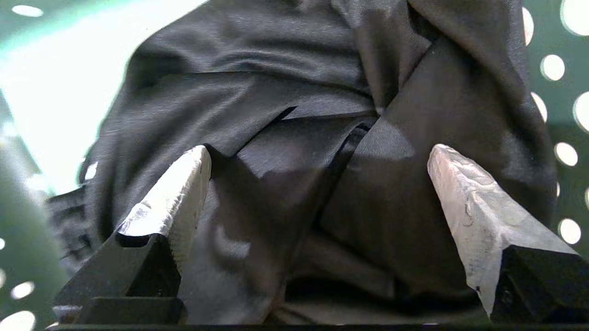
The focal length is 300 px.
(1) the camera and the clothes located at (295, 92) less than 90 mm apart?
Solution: no
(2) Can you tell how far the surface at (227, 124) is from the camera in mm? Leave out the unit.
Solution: 132
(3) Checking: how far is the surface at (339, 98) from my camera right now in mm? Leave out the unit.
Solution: 131
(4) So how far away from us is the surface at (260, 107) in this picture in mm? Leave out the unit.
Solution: 131
